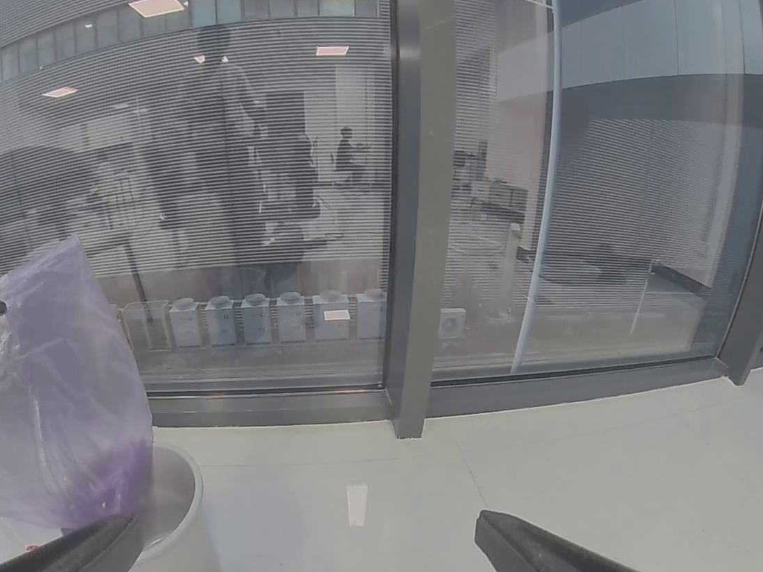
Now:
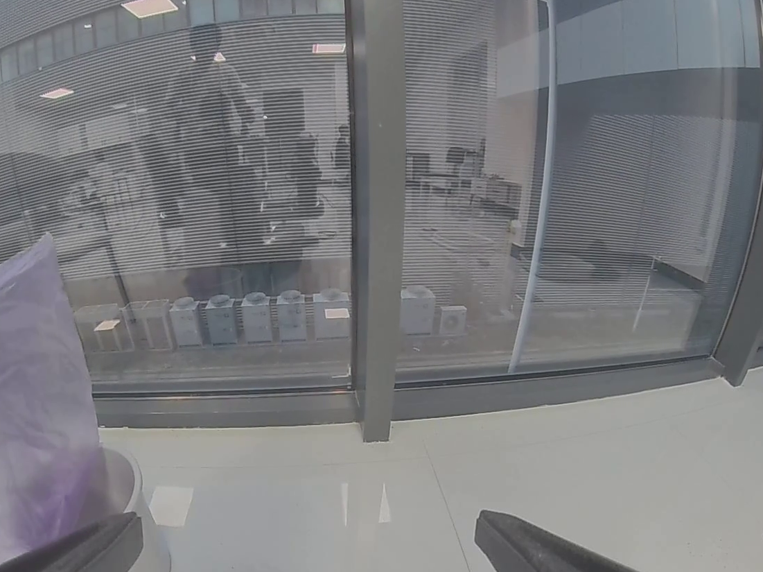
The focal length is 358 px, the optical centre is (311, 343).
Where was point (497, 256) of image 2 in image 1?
[503, 258]
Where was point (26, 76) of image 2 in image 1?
[28, 75]
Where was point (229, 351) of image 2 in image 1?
[228, 352]
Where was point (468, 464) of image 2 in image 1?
[471, 464]
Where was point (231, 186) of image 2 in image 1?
[237, 187]
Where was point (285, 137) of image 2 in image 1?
[284, 139]
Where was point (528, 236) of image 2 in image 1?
[533, 240]
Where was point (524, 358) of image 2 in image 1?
[525, 359]
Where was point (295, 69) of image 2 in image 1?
[296, 71]
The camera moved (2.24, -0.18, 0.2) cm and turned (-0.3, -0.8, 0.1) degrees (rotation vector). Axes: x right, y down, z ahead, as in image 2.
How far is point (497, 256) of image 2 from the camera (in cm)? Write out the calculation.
Same point in image 1: (503, 258)
Lens distortion: too large to triangulate
Estimated depth ~ 84.0 cm
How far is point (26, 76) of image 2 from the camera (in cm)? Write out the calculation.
Same point in image 1: (28, 75)
Lens distortion: too large to triangulate
Estimated depth ~ 58.2 cm
